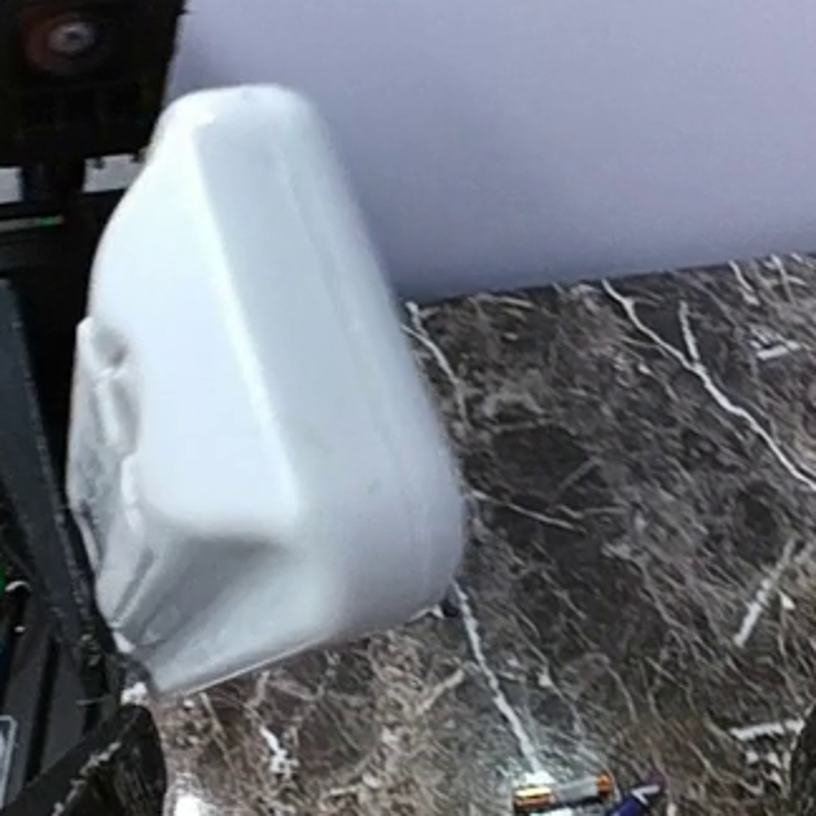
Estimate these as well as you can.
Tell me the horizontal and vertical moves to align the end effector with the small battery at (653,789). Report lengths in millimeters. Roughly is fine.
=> 78 mm to the right, 247 mm down.
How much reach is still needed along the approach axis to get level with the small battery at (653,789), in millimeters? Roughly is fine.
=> Approximately 155 mm.
